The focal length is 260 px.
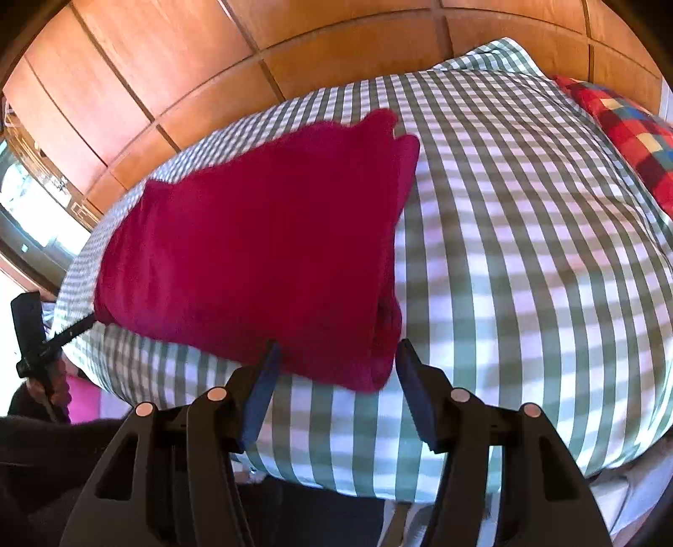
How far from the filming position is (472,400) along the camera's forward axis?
6.7 cm

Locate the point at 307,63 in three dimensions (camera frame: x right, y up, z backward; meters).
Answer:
(-0.059, 0.466, -0.408)

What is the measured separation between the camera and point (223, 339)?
172mm

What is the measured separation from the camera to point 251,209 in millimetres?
208

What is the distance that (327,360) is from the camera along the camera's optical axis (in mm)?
144

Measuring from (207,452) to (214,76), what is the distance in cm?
68.1

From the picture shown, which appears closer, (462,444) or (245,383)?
(462,444)

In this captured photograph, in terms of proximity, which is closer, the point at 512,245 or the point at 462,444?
the point at 462,444

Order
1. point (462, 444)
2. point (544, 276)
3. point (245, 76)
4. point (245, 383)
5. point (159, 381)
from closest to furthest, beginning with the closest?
point (462, 444)
point (245, 383)
point (544, 276)
point (159, 381)
point (245, 76)

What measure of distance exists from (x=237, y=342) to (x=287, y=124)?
37.5cm

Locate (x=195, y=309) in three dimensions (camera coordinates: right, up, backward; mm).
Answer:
(-111, -22, -185)

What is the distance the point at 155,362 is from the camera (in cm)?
19.8

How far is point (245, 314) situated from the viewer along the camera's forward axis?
172 millimetres

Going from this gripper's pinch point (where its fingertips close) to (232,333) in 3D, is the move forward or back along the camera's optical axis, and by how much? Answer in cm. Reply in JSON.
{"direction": "forward", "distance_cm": 4.1}

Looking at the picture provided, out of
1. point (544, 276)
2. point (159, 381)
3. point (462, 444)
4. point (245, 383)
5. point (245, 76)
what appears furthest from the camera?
point (245, 76)

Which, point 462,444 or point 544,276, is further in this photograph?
point 544,276

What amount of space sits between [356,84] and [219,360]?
49.8 cm

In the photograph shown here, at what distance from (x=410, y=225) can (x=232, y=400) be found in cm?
16.7

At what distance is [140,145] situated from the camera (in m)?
0.563

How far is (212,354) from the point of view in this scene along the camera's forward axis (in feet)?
0.587

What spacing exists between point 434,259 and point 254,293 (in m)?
0.126

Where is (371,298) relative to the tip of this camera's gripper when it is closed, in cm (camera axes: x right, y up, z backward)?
(2.0, 2.6, -2.0)

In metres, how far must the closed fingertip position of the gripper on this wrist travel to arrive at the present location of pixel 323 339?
0.021

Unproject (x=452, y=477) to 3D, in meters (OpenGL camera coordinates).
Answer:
(0.027, -0.045, -0.042)

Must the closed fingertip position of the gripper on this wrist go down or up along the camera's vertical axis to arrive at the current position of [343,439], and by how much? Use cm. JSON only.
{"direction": "down", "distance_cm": 5.5}

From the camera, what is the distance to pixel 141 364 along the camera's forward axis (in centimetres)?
20.2

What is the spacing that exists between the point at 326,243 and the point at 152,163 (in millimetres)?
828
